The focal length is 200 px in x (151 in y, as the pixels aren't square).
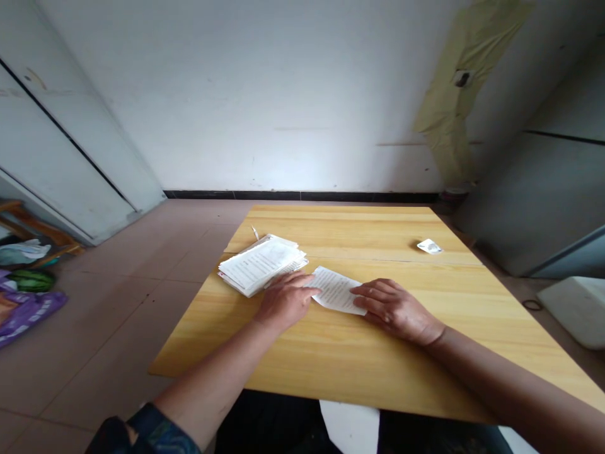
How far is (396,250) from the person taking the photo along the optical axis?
50.1 cm

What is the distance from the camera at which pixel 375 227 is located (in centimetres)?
58.3

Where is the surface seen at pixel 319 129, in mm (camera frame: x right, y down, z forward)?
(116, -934, 1418)

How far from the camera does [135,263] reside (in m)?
1.128

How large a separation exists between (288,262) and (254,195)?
4.766 ft

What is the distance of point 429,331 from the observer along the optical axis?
0.959ft

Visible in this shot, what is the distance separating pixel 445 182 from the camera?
1480mm

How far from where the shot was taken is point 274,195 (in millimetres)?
1762

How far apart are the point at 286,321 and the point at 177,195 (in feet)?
6.636

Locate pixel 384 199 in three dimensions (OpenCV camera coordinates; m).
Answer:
(0.706, -0.323, 1.761)

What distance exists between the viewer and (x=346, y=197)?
178.1 centimetres

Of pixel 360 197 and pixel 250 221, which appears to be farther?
pixel 360 197

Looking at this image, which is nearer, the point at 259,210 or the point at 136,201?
the point at 259,210

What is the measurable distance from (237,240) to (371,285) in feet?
1.210

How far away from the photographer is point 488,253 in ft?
3.661

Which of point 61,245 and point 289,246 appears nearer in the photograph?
point 289,246

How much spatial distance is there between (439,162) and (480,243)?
747mm

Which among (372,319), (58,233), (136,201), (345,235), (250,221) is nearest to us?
(372,319)

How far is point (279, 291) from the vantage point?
0.331m

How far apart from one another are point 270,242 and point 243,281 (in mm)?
143

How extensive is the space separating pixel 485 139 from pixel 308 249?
4.581 feet

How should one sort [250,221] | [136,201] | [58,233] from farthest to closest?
[136,201] > [58,233] > [250,221]

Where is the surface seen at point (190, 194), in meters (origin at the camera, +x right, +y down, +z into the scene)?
(-1.060, -0.406, 1.804)
